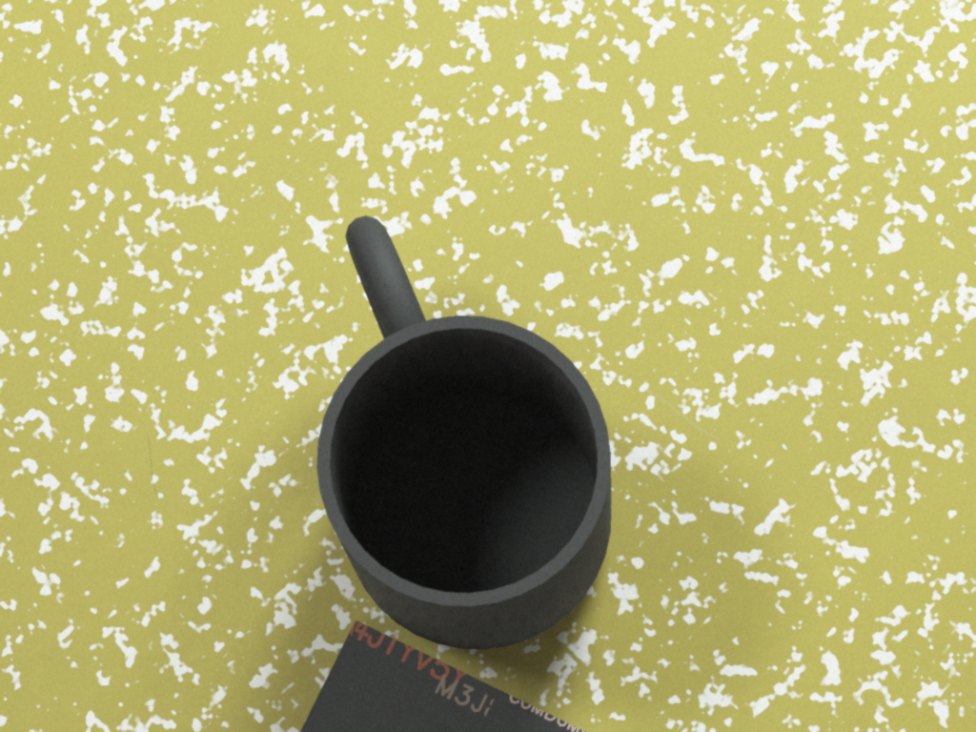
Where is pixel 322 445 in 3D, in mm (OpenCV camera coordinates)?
(-38, 18, 945)

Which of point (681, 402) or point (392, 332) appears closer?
point (392, 332)

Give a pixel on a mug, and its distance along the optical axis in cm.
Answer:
(463, 467), 103.3 cm

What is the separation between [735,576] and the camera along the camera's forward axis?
1030 millimetres

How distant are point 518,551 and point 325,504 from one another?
9.8cm

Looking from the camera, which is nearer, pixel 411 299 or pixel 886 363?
pixel 411 299

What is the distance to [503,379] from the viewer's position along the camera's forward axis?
3.320 feet

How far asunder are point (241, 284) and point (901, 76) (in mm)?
176

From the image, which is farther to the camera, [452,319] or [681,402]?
[681,402]

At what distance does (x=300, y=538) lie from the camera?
3.397 ft

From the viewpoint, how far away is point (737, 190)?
104.7cm

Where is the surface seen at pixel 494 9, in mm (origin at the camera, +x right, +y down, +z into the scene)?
(2, -92, 1058)

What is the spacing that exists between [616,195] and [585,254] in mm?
17

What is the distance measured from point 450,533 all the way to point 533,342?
0.097 m

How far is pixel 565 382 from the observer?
95.9 cm

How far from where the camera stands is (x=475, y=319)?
94.9 centimetres

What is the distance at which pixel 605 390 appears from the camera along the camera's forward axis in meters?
1.039

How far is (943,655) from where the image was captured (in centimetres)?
102.5
